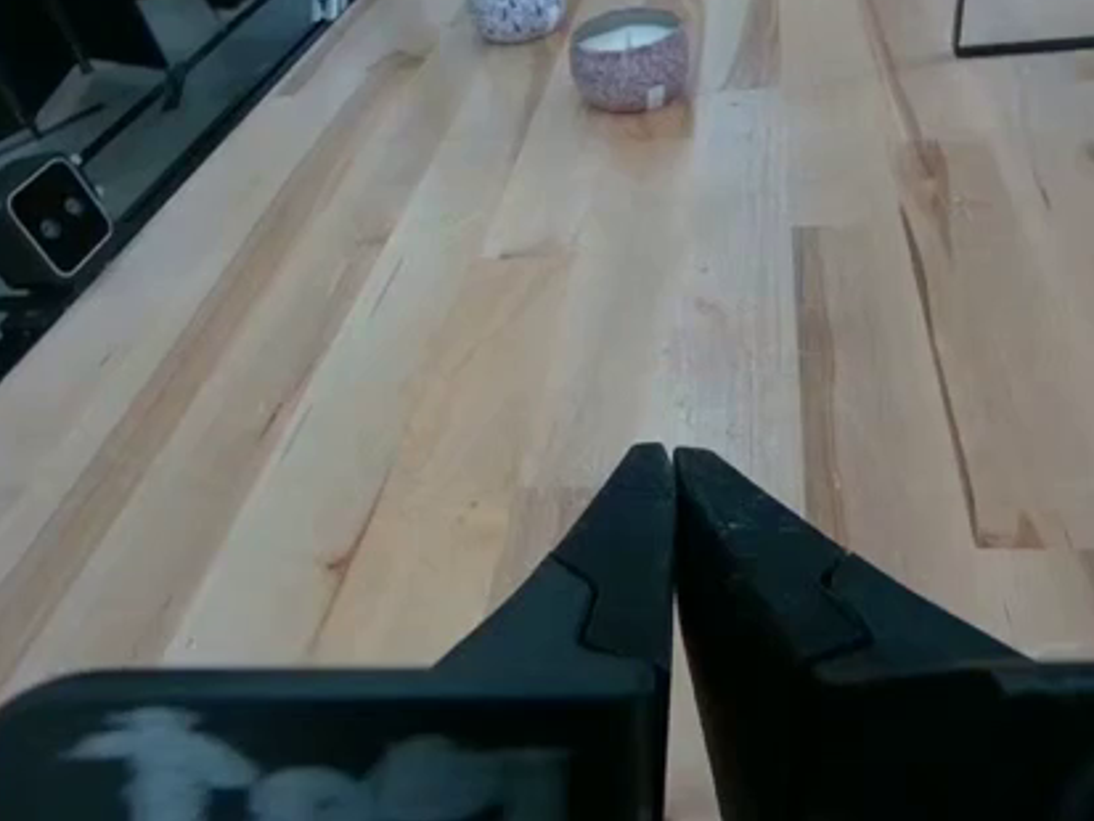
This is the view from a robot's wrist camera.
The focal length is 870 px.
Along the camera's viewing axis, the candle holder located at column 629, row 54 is 42.5 cm out.
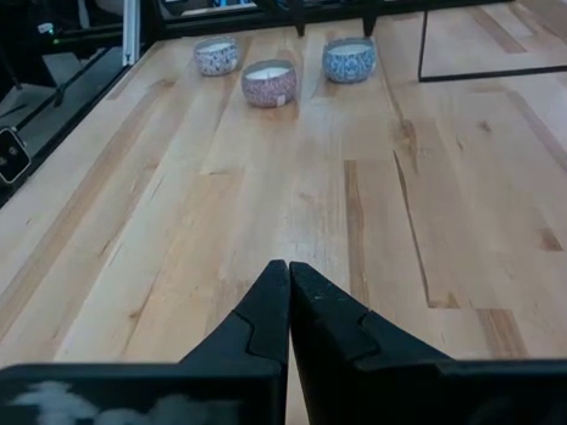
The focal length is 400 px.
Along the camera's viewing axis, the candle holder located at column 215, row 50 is 52.7 cm out.
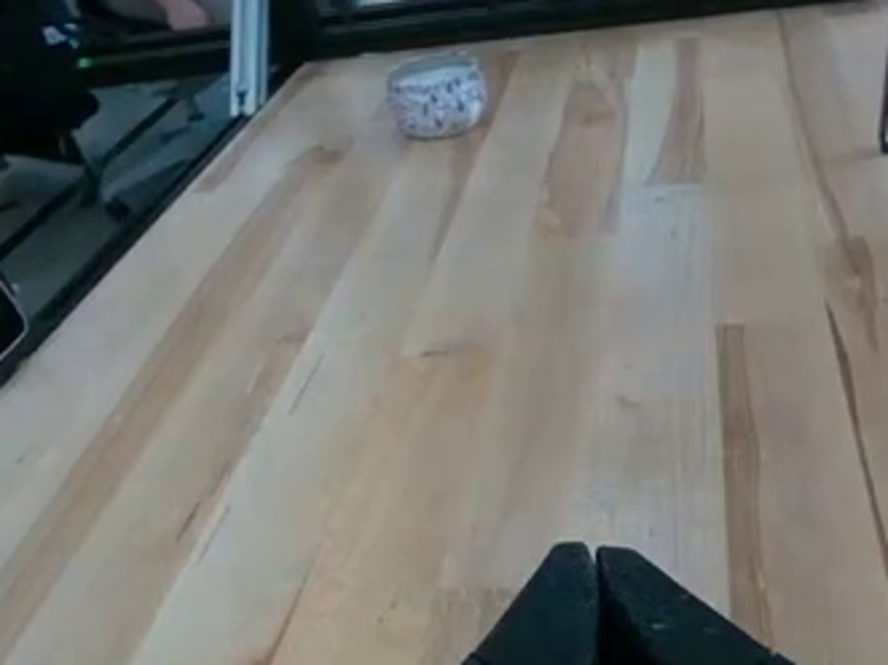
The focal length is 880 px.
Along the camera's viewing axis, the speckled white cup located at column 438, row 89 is 52.9 cm out.
